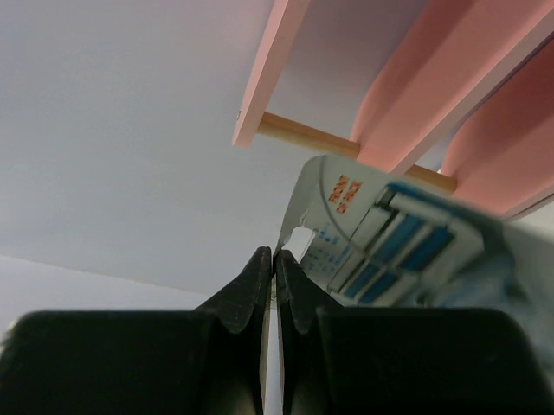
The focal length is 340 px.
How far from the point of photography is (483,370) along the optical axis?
29 millimetres

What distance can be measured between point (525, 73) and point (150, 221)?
742 millimetres

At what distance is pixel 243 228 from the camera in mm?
803

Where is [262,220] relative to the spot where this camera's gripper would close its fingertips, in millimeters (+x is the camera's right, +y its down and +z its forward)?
(-25, 12, 623)

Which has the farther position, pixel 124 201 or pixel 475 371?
pixel 124 201

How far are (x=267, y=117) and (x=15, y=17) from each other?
1.183 ft

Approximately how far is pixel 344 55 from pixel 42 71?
445 mm

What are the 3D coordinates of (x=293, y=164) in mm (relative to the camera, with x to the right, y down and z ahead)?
(34, -77, 632)

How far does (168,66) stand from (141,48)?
0.041 meters

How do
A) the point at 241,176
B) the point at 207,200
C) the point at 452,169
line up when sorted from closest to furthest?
the point at 452,169 → the point at 241,176 → the point at 207,200

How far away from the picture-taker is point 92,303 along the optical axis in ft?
3.091

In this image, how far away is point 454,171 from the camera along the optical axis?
512 mm

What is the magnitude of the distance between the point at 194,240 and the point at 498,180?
2.143 feet

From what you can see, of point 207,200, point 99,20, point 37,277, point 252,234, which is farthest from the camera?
point 37,277

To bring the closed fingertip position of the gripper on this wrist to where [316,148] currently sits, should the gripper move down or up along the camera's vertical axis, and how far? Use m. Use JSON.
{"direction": "up", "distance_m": 0.096}

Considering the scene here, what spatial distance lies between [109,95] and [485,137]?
1.855 ft

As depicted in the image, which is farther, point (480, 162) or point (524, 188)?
point (480, 162)

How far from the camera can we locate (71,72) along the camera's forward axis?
506 mm

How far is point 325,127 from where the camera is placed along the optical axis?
0.561m

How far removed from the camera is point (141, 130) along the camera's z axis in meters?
0.587

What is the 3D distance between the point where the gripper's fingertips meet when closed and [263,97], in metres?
0.195

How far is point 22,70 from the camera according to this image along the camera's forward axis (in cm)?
50.5

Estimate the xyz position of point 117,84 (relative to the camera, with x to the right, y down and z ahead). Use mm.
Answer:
(-243, -188, 519)

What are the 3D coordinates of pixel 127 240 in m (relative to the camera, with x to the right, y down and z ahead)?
(-0.373, 0.087, 0.859)

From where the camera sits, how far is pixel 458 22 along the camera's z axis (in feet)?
1.061

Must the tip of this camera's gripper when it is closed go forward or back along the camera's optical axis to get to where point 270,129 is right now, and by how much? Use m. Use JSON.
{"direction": "forward", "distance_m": 0.287}
